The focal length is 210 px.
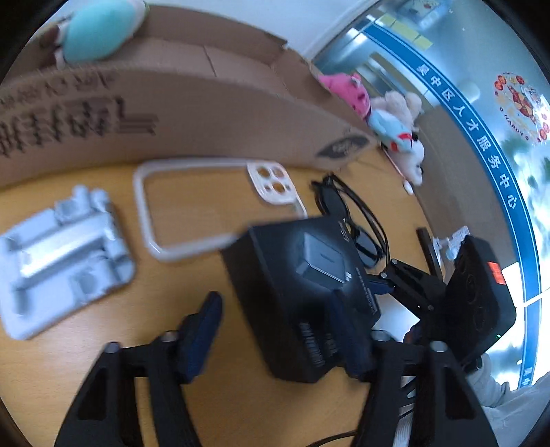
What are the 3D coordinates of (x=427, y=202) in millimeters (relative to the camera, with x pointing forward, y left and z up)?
(673, -599, 136)

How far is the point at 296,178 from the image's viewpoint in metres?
0.246

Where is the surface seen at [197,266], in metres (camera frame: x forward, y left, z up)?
(0.142, 0.054, -0.021)

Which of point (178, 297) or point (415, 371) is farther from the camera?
point (178, 297)

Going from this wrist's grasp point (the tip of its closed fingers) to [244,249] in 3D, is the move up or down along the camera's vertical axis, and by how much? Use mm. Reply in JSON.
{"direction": "up", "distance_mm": 27}

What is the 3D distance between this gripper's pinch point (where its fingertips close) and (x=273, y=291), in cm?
0.9

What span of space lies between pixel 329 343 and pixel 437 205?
809mm

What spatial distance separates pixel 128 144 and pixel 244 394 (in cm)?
19.2

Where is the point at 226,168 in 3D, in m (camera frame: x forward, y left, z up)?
(0.187, 0.045, 0.063)

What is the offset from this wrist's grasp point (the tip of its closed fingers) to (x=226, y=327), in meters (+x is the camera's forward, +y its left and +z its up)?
(0.005, 0.033, -0.028)

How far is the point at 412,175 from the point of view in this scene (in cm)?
62.7

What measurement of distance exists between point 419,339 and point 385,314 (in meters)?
0.087

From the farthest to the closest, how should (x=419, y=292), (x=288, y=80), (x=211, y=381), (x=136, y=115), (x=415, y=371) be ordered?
(x=288, y=80), (x=419, y=292), (x=211, y=381), (x=136, y=115), (x=415, y=371)

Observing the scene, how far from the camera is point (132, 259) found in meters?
0.116

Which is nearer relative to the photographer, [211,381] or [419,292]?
[211,381]

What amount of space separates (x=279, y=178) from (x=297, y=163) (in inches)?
1.76

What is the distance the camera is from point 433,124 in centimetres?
58.1

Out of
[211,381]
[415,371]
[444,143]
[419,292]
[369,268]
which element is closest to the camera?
[415,371]

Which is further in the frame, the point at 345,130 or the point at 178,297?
the point at 345,130

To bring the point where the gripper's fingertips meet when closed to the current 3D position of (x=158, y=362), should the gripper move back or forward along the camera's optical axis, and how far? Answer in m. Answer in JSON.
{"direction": "back", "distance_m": 0.072}

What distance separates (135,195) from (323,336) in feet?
0.545

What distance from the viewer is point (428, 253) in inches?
18.13

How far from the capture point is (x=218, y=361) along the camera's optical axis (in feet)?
0.400

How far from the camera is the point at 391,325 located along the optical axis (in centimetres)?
24.6

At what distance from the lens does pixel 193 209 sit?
15.4 centimetres

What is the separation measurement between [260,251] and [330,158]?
181mm

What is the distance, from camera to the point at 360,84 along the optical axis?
0.443 metres
